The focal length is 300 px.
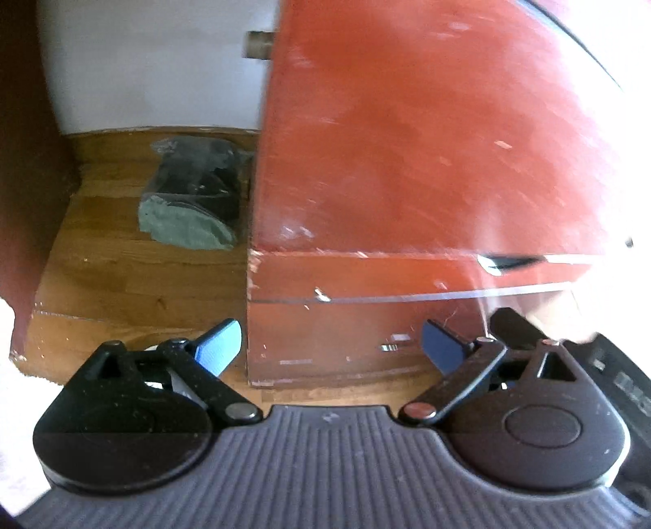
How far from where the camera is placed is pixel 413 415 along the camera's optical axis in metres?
0.06

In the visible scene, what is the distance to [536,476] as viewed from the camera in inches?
1.41

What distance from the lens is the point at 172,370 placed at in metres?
0.08

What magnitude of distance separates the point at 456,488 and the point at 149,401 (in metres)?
0.07

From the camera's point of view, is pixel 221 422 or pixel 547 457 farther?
pixel 221 422

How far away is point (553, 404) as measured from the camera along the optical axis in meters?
0.05

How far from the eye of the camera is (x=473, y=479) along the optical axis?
0.04 m

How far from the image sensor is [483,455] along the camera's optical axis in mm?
45

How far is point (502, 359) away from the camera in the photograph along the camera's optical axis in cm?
8.2

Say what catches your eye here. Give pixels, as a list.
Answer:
- white wall (155, 65)
- wooden plank floor (122, 277)

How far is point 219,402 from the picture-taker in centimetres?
6.5

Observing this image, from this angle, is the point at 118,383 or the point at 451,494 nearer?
the point at 451,494

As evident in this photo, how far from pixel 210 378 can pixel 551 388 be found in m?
0.09

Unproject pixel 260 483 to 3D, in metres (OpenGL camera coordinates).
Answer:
(-0.012, -0.039, -0.042)

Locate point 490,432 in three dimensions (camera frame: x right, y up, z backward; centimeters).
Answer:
(3.4, -3.6, -5.0)

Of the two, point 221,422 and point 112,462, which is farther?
point 221,422

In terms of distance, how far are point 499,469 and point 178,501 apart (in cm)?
5.8

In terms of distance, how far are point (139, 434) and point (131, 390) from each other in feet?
0.05
